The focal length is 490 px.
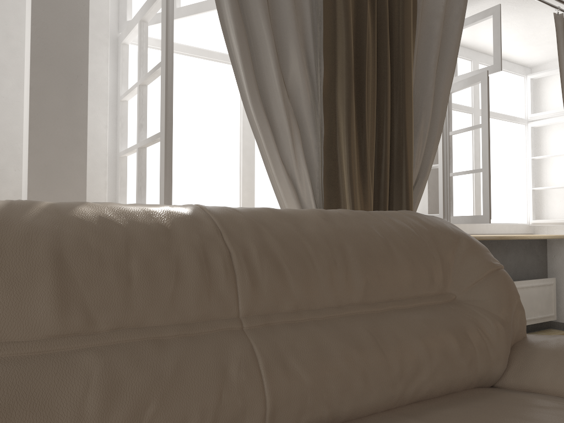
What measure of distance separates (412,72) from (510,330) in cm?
132

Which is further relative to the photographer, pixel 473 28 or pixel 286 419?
pixel 473 28

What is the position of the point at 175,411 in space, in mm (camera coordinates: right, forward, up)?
(-165, 757, -309)

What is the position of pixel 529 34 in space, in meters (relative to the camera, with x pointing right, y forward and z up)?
(1.85, 3.66, 1.32)

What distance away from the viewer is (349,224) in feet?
4.03

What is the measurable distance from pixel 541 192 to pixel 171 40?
3671mm

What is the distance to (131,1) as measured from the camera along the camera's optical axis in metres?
2.42

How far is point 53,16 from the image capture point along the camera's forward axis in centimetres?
182

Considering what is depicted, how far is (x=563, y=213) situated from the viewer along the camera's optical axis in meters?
4.14

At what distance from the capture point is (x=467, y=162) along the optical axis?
3947 millimetres

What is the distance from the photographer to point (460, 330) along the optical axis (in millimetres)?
1150

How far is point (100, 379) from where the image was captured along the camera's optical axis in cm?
72

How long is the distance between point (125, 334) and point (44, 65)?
1379 millimetres

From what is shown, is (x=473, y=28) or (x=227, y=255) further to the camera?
(x=473, y=28)

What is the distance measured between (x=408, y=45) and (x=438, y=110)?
0.40 meters

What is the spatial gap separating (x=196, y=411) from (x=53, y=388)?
215 mm

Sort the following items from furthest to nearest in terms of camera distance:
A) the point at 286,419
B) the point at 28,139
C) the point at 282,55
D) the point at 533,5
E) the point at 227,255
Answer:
1. the point at 533,5
2. the point at 282,55
3. the point at 28,139
4. the point at 227,255
5. the point at 286,419

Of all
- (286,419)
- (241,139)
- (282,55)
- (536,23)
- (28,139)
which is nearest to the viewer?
(286,419)

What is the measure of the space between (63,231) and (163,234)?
0.18 metres

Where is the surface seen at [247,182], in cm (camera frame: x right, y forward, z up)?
(-20, 278, 16)

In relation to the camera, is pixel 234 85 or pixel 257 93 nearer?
pixel 257 93

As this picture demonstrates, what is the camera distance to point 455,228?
1435 mm

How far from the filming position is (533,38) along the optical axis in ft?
12.2
